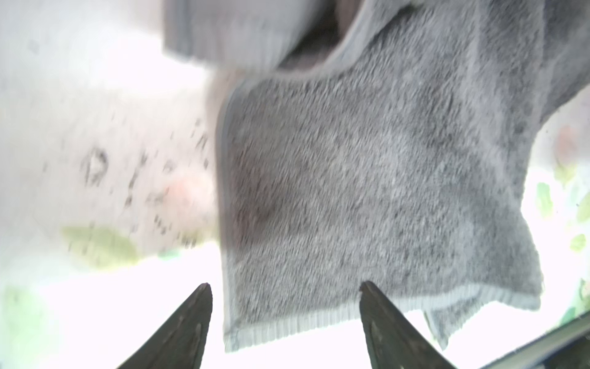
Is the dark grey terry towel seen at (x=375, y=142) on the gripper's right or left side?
right
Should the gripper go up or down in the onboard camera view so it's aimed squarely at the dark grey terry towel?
up
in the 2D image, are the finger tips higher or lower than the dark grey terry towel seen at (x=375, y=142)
lower
